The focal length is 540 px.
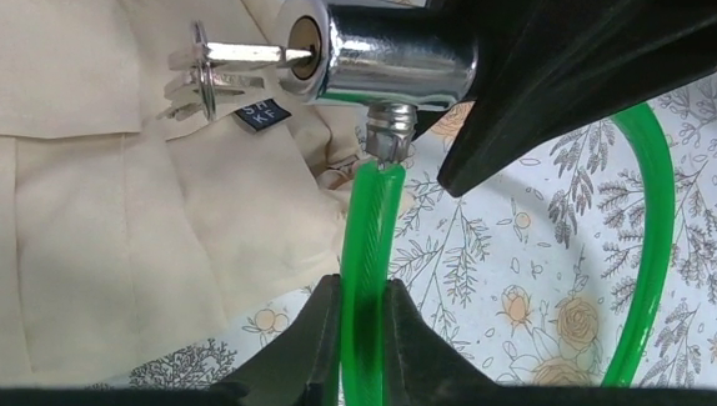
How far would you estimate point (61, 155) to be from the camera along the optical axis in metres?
0.195

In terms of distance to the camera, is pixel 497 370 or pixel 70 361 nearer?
pixel 70 361

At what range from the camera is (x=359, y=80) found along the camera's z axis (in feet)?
0.350

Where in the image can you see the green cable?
[367,226]

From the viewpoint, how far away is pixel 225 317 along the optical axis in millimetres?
231

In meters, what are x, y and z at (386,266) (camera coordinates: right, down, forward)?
(0.007, 0.015, 0.130)

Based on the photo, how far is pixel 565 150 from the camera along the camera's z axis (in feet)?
1.027

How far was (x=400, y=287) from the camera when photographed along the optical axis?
0.436 feet

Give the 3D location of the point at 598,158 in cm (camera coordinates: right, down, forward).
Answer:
(14.4, -2.7, 31.8)

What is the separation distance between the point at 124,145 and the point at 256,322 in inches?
4.03

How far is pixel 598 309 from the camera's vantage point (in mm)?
299

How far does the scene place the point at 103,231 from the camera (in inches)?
7.55

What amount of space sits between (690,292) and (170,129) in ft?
0.996

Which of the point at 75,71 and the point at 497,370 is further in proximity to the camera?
the point at 497,370

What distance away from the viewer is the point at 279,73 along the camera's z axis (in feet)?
0.365

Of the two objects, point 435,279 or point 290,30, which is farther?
point 435,279

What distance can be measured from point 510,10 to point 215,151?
0.136 meters

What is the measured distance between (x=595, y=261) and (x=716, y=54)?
7.55 inches
